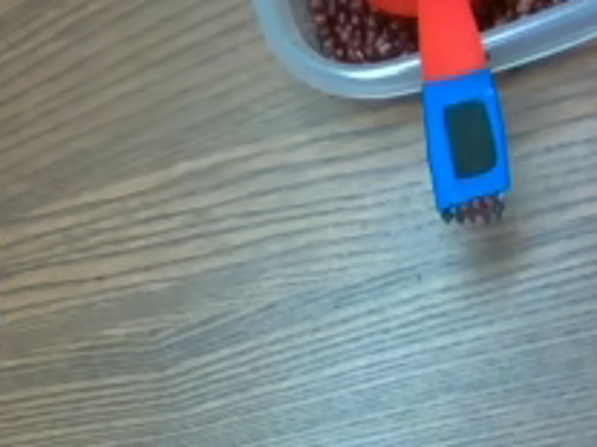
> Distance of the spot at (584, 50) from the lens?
about 41.4cm
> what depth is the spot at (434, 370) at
about 40.5cm
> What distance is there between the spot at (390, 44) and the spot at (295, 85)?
about 5.2cm
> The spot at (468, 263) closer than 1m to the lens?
yes
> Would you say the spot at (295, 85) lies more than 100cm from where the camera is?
no
